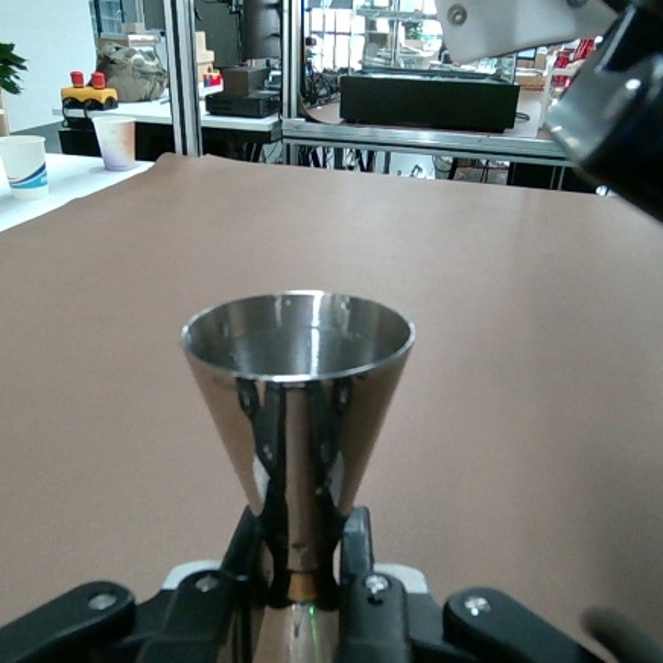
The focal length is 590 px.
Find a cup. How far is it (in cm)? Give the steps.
Pixel: (22, 152)
Endpoints: (20, 135), (24, 197)
Apparent size = √((24 - 20)² + (197 - 135)²) = 62 px
True size ≈ 9.0 cm
Distance = focal length · true size / apparent size = 590 · 9.0 / 62 = 85.6 cm
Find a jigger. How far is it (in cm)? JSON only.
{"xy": [318, 345], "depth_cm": 13.3}
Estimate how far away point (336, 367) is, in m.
0.131
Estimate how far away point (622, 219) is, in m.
0.886
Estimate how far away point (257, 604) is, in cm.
13.5
